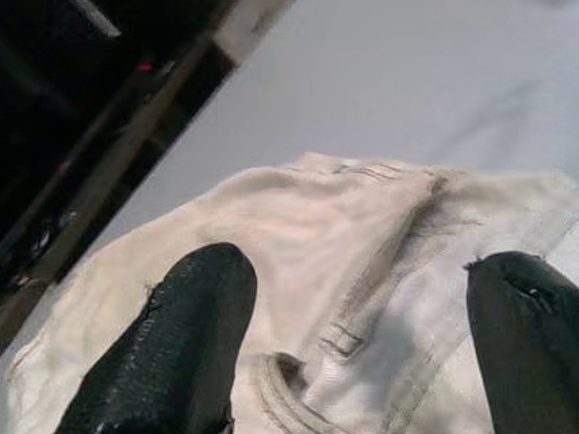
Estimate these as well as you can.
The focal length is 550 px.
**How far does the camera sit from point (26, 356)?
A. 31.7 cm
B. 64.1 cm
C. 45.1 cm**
C

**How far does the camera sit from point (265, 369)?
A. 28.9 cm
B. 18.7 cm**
B

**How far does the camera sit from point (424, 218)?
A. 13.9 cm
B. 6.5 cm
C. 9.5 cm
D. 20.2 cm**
D

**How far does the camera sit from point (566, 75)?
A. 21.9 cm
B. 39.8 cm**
A

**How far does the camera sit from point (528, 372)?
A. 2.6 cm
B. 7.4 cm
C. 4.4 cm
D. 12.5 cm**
B

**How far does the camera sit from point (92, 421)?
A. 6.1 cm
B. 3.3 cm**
A

